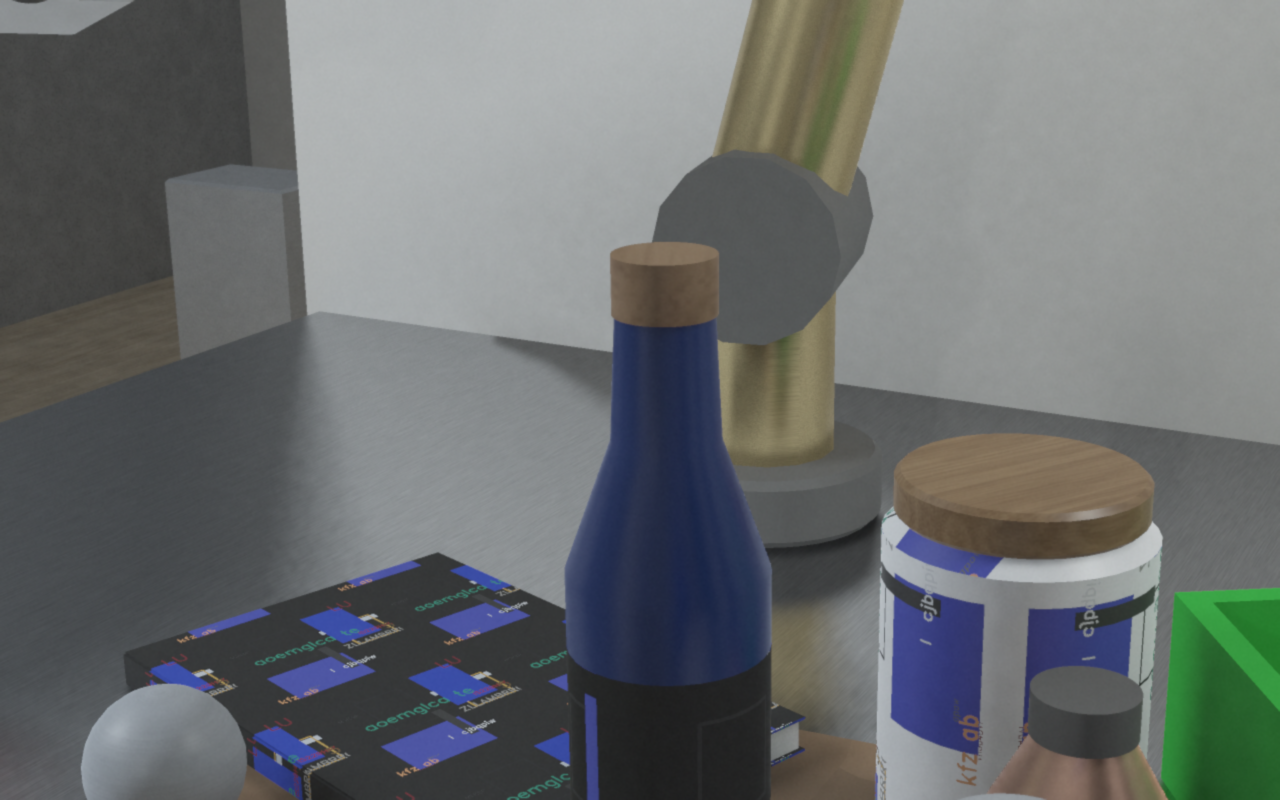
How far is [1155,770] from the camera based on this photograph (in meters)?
0.706

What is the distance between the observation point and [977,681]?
0.577m

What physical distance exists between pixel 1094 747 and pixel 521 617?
1.192 ft

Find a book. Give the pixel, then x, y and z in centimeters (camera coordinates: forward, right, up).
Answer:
(397,687), at (75.0, -9.7, -11.5)

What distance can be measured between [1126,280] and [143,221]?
142.42 inches

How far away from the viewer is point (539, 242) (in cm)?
128.8

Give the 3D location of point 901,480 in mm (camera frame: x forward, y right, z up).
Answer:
(595, 83, -26)

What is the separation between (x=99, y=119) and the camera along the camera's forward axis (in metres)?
4.221

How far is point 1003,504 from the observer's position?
570mm

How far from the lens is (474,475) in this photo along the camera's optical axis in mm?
1041

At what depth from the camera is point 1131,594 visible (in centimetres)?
57.4

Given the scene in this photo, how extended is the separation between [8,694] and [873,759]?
1.184ft

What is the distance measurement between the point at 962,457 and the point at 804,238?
290mm

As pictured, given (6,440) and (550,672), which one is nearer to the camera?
(550,672)

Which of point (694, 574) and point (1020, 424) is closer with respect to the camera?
point (694, 574)

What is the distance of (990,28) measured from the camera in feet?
3.579

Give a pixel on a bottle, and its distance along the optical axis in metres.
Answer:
(668, 562), 0.513 metres

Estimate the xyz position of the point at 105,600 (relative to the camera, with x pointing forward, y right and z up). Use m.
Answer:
(0.879, -0.251, -0.094)
